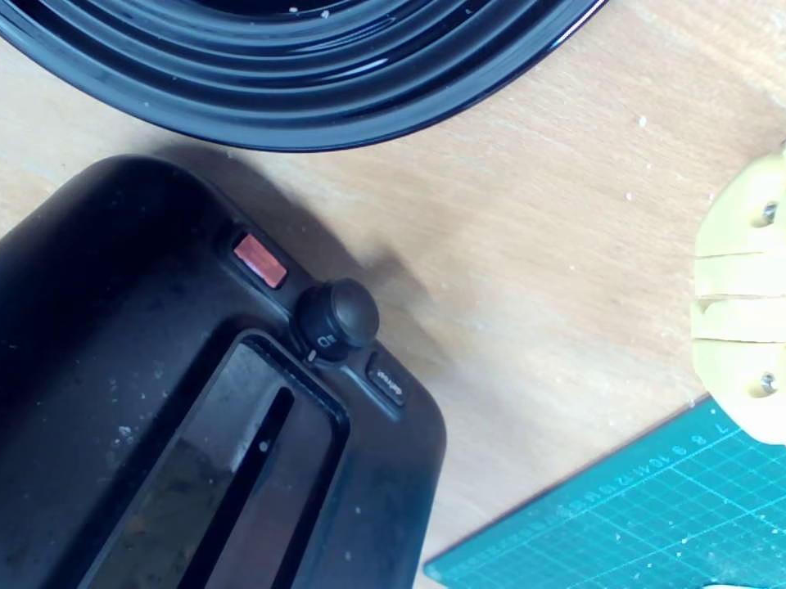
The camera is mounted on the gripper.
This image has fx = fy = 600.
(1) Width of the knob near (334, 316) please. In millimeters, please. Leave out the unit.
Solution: 38
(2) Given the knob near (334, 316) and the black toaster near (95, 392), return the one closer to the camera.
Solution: black toaster
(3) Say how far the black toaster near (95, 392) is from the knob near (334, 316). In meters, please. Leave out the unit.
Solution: 0.107
